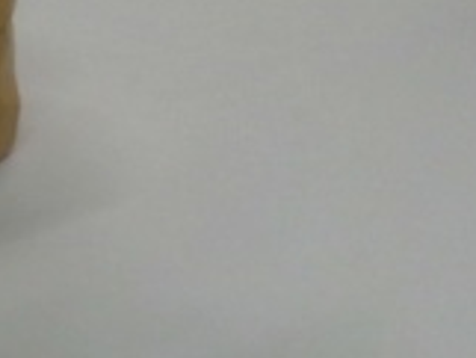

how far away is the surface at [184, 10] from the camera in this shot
Approx. 33.8 cm

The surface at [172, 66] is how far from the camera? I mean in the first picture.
Approx. 29.8 cm

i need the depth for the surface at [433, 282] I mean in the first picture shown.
Approx. 23.6 cm

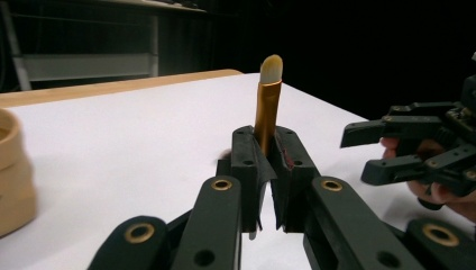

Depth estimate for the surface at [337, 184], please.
Approx. 7.2 cm

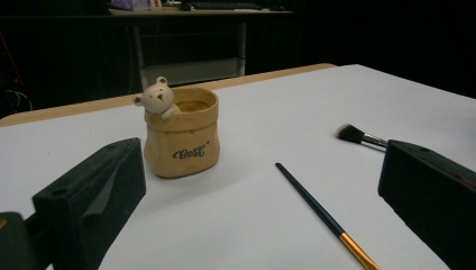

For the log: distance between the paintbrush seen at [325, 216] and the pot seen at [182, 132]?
Approx. 15.6 cm

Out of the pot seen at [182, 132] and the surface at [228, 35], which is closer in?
The pot seen at [182, 132]

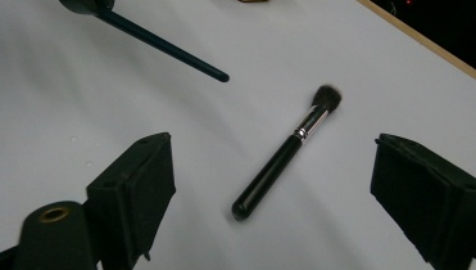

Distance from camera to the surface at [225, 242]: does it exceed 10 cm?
Yes

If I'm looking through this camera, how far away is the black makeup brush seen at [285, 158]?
Approx. 18.5 cm

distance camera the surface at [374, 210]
Approx. 18.4 cm

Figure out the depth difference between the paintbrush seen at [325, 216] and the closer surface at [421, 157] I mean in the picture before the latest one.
Approx. 15.1 cm

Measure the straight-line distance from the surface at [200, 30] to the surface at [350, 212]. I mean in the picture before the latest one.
Approx. 173.6 cm

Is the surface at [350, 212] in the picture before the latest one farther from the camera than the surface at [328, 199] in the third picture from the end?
Yes

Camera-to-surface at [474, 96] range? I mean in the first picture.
Approx. 33.2 cm

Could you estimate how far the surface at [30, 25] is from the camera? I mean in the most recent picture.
Approx. 23.9 cm

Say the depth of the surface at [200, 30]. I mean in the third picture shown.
Approx. 171.7 cm

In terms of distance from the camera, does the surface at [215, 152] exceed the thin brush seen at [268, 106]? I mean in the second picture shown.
Yes

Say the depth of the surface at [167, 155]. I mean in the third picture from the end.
Approx. 29.5 cm

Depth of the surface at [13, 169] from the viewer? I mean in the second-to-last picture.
Approx. 26.8 cm

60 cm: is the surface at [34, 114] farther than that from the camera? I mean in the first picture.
No

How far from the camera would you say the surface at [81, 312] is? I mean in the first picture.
Approx. 19.2 cm

